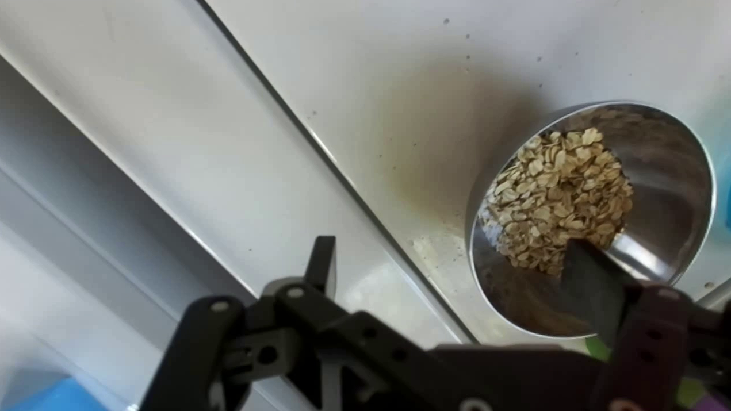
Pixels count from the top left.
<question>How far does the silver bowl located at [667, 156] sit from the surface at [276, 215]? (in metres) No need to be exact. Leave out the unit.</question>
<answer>0.20</answer>
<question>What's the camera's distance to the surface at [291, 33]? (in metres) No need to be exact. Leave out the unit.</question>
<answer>0.21</answer>
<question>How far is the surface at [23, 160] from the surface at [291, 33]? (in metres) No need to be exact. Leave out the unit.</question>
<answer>0.16</answer>
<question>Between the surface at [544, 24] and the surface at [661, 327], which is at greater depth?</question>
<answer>surface at [544, 24]</answer>
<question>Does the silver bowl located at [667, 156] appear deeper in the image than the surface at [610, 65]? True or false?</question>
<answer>False.</answer>
